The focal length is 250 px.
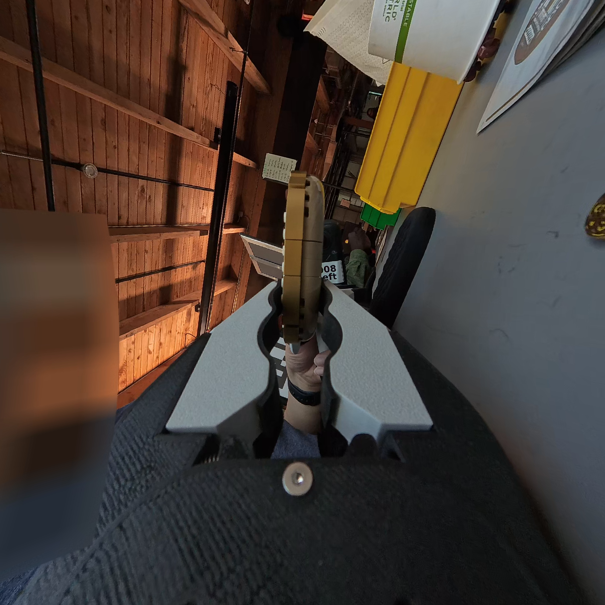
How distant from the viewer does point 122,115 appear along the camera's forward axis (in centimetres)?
259.5

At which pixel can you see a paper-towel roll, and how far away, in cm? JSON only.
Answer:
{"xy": [425, 32], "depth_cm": 25.1}

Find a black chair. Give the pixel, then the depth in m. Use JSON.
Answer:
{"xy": [402, 262], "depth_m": 0.270}

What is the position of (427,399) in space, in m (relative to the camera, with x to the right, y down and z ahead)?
(0.034, 0.027, 0.070)

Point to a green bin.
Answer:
(379, 216)

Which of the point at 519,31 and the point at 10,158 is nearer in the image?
the point at 519,31

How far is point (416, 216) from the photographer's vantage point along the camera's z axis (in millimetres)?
275

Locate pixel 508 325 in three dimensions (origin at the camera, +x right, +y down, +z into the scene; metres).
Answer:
(0.078, 0.009, 0.096)

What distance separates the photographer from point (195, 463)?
0.06 metres

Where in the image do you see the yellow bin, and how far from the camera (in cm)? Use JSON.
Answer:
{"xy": [402, 137], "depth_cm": 38.2}

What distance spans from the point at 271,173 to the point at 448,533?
286.7cm

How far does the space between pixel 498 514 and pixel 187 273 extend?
4.95 meters

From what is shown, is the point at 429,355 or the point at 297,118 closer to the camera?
the point at 429,355

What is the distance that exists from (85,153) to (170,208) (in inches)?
48.88

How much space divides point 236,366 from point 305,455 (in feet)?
0.66

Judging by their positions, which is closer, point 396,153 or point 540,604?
point 540,604

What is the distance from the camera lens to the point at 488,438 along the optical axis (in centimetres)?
6.1

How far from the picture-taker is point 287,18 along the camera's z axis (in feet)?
13.42

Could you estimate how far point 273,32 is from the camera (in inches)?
168.51

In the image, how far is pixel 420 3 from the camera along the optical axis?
0.24 metres

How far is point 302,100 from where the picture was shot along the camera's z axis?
180.36 inches
